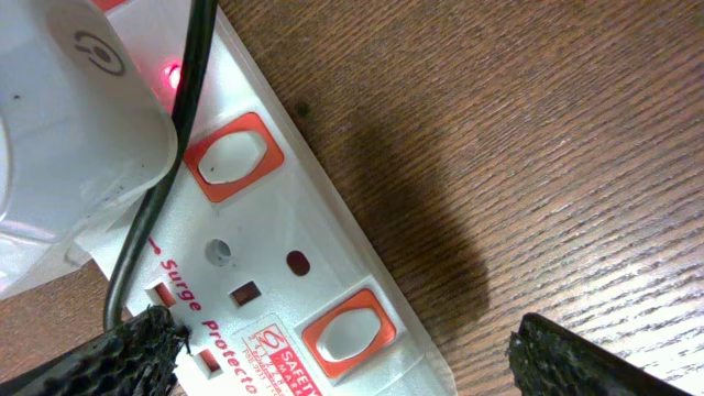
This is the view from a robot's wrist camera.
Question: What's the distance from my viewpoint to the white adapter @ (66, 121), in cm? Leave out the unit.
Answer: 5.8

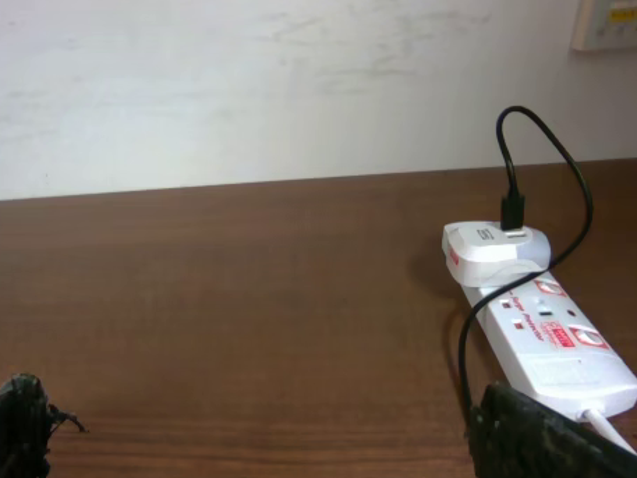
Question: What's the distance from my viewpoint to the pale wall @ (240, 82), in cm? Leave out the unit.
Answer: 55.6

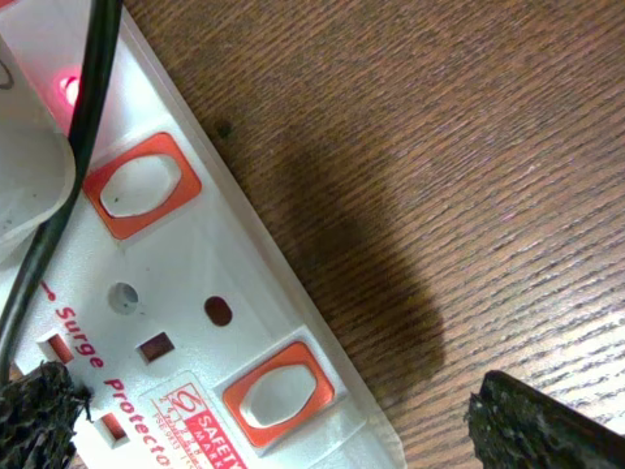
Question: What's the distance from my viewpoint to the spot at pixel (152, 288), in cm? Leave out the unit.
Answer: 8.9

